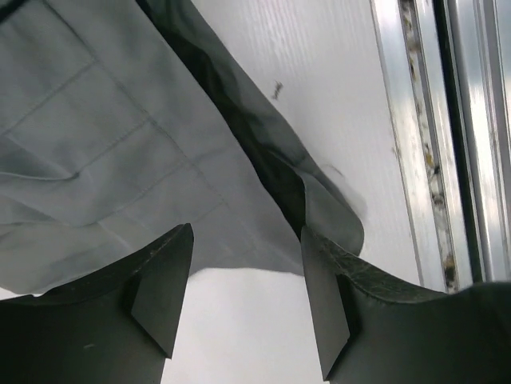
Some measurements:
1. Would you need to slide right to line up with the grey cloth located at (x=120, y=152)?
No
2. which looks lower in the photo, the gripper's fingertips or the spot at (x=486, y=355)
The spot at (x=486, y=355)
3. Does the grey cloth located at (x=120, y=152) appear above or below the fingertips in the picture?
Above
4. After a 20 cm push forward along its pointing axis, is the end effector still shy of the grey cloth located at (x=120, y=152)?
No
